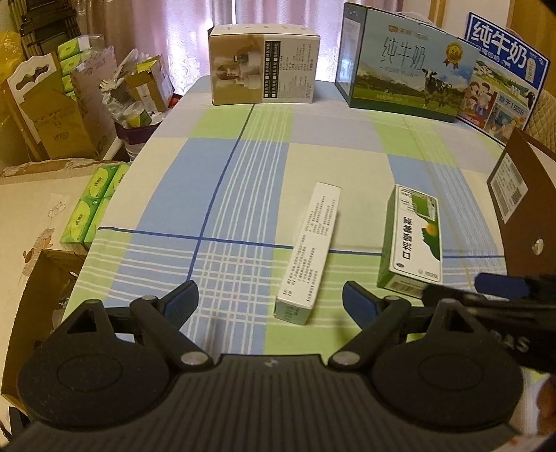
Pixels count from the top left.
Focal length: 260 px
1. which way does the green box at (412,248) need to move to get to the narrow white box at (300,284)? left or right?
Left.
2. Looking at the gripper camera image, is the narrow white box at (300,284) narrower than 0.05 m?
Yes.
